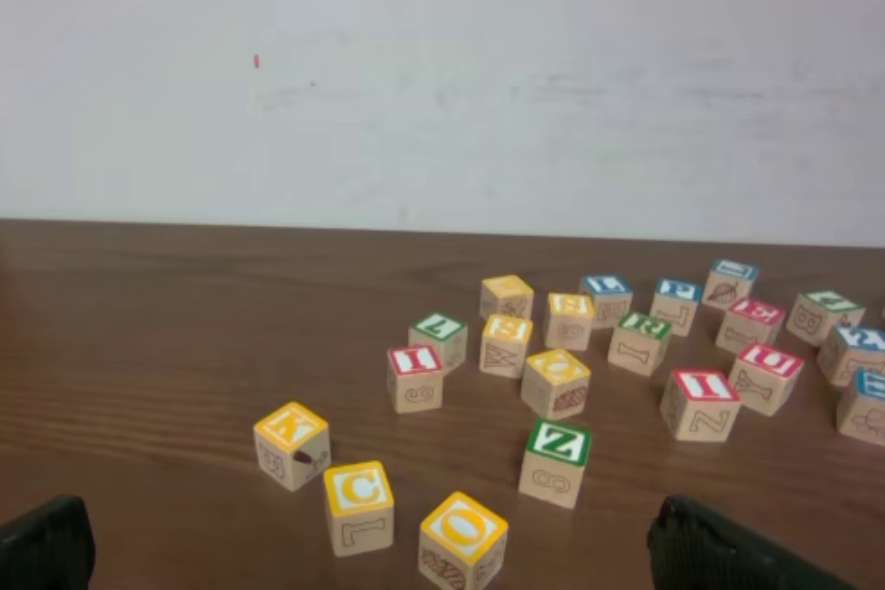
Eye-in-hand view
Should a hand pushing the blue-faced cube at (884, 402) toward the gripper rest on its right side, camera's view?
Yes

From the camera's viewpoint, on which side of the blue-faced cube at (884, 402) is the block at (463, 529) not located: left or right?
Right

